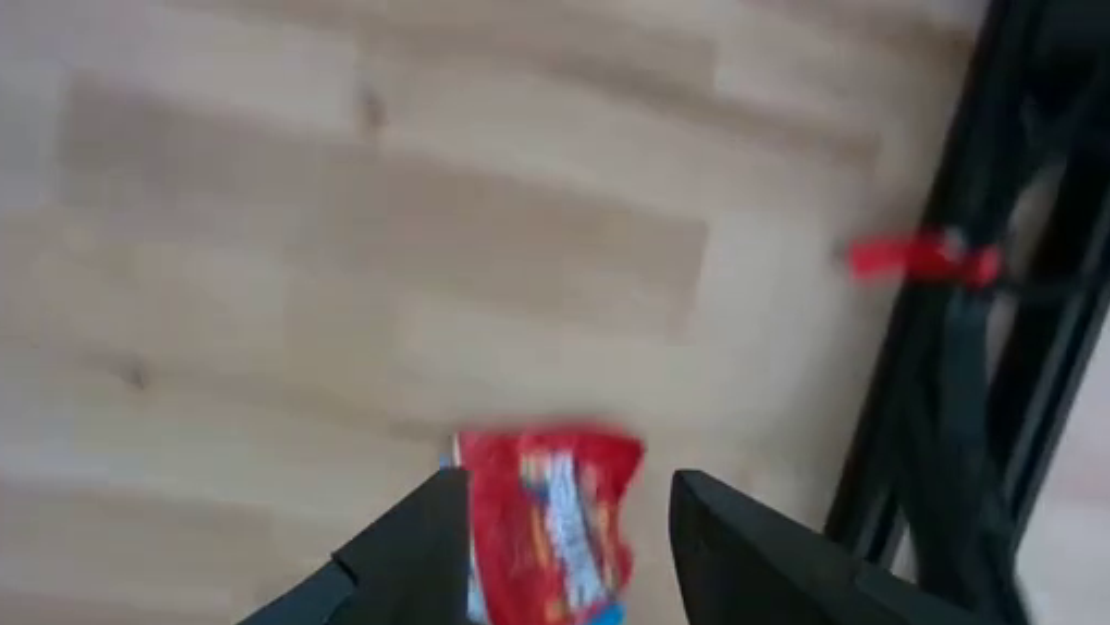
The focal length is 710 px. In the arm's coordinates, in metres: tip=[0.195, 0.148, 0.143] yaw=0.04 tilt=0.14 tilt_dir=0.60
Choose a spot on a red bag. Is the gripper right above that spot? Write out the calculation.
Red bag: pixel (553, 471)
Where the gripper would land: (502, 319)
Gap right in the picture: about 0.017 m
Gap up in the picture: about -0.054 m
Picture right, in the arm's axes = (cos(yaw), sin(yaw)) = (cos(0.04), sin(0.04)) = (0.999, 0.040)
Picture up, in the arm's axes = (-sin(yaw), cos(yaw)) = (-0.040, 0.999)
Move = gap right * picture right + gap up * picture up = 0.017 * (0.999, 0.040) + (-0.054) * (-0.040, 0.999) = (0.019, -0.053) m
Goal = tip + move = (0.195, 0.148) + (0.019, -0.053) = (0.214, 0.095) m
Distance to move = sqrt(0.019^2 + (-0.053)^2) = 0.056 m
Lined up (within 0.02 m)? 0.056 >= 0.02, so no
